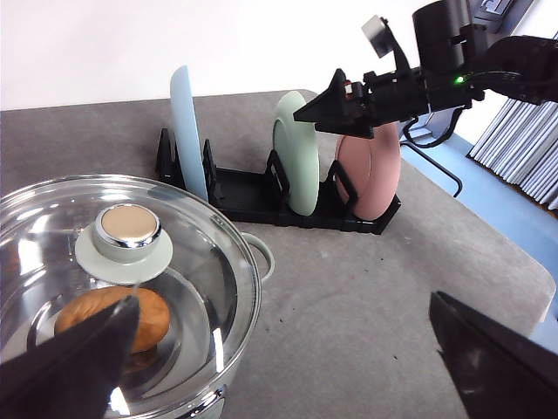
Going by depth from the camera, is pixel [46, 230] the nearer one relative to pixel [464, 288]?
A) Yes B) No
A
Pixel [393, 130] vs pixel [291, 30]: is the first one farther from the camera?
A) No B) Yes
A
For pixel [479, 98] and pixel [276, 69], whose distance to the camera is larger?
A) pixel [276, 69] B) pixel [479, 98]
A
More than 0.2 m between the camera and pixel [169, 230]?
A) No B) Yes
B
